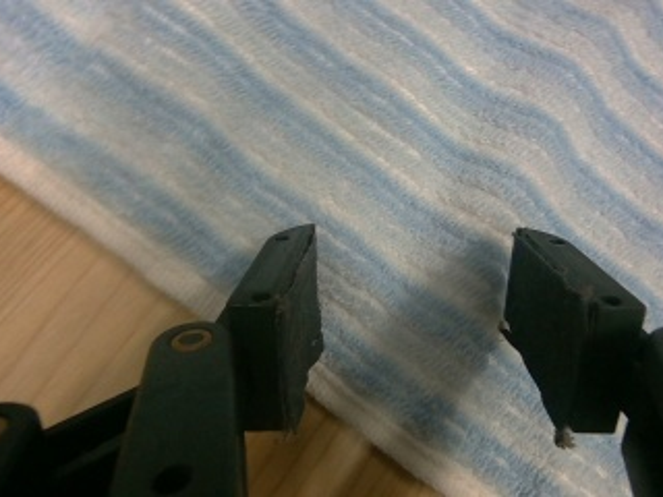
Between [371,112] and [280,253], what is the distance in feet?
0.216

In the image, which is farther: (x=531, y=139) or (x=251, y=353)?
(x=531, y=139)

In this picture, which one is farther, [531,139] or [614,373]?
[531,139]

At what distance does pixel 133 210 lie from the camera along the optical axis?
0.423 feet

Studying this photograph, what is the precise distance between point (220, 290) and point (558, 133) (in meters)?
0.112

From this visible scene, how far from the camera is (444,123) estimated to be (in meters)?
0.135

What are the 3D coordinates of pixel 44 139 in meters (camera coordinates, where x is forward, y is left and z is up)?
(0.131, 0.079, 0.030)

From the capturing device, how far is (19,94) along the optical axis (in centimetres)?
13.3

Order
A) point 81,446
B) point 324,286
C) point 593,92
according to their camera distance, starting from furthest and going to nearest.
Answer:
1. point 593,92
2. point 324,286
3. point 81,446

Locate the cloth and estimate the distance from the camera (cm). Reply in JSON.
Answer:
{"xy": [452, 156], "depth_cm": 13.3}

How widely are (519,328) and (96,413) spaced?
0.259ft

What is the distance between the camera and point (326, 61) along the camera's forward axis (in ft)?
0.449

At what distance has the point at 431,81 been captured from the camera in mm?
137

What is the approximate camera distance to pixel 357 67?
0.137 metres

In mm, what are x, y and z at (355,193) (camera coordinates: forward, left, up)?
(132, -7, 16)

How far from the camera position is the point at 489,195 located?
0.430 feet

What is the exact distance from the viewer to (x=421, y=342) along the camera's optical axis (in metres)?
0.126

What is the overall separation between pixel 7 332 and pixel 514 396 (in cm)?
13.5
